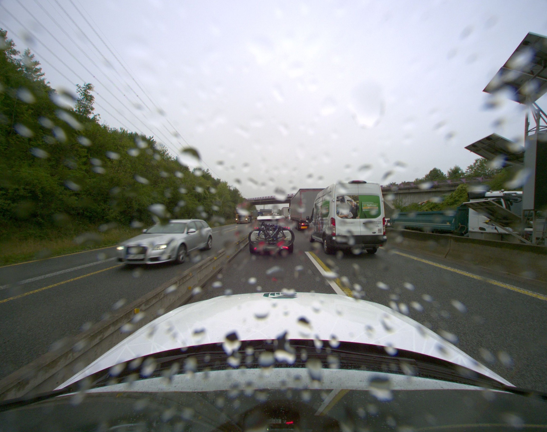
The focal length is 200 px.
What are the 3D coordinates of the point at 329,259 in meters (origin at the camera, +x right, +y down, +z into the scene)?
(1.82, 1.55, 7.13)

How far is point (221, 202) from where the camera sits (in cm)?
4178

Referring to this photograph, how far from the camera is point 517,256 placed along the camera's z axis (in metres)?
5.22

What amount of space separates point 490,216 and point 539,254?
134 inches

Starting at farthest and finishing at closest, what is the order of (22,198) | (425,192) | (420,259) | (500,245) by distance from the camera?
1. (425,192)
2. (22,198)
3. (420,259)
4. (500,245)

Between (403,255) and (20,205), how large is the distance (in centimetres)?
1761

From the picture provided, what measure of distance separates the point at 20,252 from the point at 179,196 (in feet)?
58.4

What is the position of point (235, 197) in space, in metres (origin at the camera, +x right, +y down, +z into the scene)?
(-13.75, -5.51, 67.94)

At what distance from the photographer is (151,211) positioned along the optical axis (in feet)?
69.7

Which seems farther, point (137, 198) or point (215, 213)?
point (215, 213)

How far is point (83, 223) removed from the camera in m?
14.1

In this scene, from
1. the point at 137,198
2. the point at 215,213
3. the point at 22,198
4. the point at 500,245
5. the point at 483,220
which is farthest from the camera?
the point at 215,213

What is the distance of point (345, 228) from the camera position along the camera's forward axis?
280 inches

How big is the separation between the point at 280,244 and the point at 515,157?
844 cm

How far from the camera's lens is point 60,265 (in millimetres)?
6570

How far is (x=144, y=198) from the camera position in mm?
17394

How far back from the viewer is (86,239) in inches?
442

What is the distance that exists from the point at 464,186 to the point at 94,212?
174 ft

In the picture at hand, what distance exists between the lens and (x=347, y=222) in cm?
715

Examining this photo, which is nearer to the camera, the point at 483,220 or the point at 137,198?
the point at 483,220

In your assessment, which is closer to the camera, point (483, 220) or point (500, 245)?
point (500, 245)

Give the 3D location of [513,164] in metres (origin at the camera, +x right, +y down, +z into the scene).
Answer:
(7.42, -1.55, 6.42)

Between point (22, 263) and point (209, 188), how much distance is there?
36.2 metres
